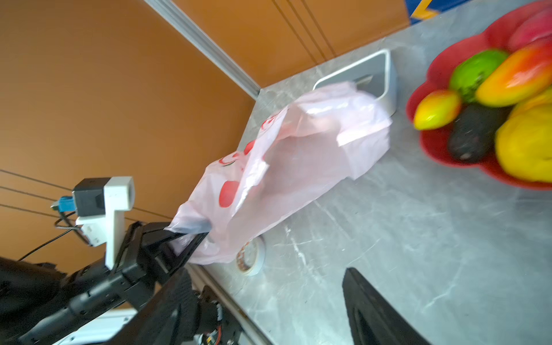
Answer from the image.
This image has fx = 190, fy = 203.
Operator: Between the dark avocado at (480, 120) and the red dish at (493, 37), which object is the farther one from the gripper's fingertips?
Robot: The red dish.
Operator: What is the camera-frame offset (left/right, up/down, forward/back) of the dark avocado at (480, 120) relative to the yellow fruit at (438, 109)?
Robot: 0.037 metres to the right, 0.018 metres down, 0.020 metres back.
